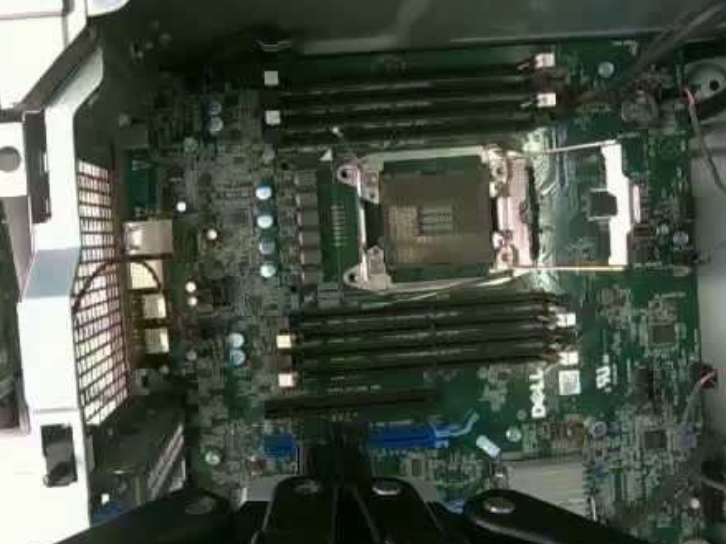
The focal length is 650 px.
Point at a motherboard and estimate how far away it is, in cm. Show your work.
Location: (434, 253)
Endpoints: (139, 299), (694, 277)
Apparent size = √((694 − 139)² + (299 − 277)²) = 555 px
True size ≈ 30.2 cm
Depth = focal length × true size ÷ apparent size = 650 × 30.2 ÷ 555 = 35.4 cm
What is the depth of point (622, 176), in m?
0.299
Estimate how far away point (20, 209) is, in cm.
36.7
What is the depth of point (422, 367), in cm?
35.4
